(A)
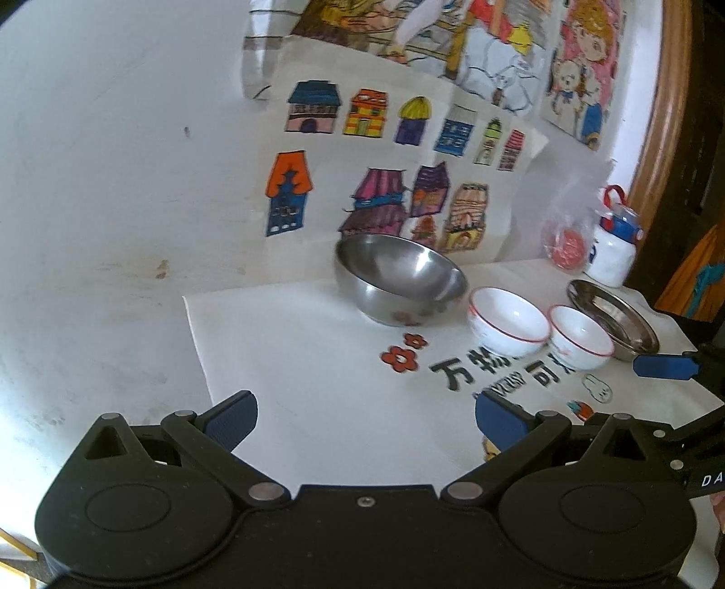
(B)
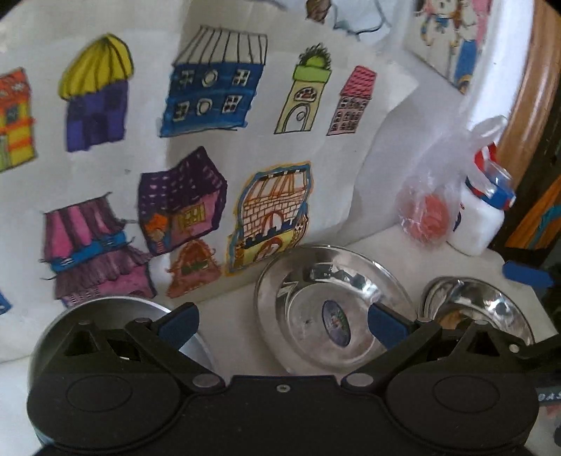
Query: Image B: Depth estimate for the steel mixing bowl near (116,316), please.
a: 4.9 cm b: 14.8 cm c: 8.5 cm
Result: b
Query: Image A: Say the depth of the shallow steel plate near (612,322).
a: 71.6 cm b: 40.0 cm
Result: b
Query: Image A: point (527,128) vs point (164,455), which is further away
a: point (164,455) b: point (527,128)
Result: b
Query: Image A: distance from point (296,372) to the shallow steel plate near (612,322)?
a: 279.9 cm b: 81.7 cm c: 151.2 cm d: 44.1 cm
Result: d
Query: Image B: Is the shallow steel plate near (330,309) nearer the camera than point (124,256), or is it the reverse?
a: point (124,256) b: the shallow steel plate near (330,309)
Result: a
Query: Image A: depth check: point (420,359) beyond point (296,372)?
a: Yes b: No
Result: a
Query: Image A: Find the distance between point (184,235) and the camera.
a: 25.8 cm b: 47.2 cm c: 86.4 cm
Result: a
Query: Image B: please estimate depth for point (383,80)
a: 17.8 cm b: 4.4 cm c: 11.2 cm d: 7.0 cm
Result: a
